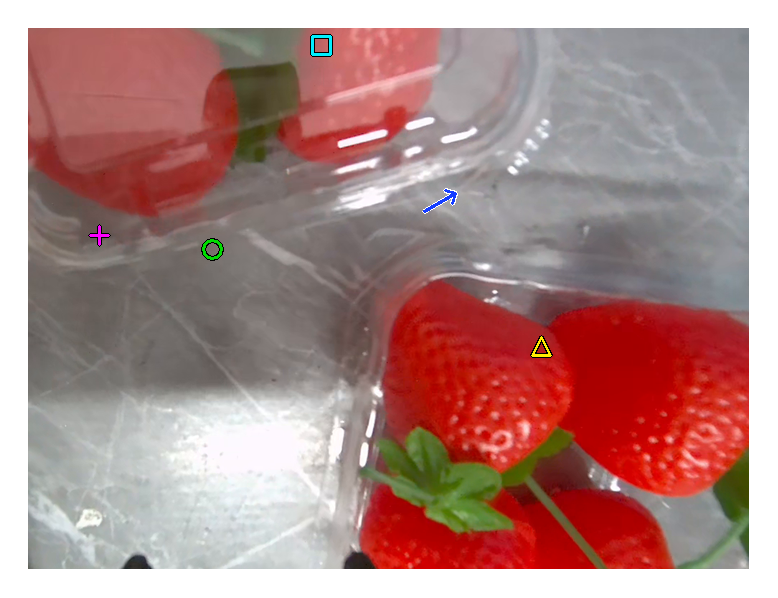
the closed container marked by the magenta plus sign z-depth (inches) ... 4
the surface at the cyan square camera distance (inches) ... 3
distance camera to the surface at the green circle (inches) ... 5
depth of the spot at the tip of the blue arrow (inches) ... 5
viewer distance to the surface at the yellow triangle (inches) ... 5
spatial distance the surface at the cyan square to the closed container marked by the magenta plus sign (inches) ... 3
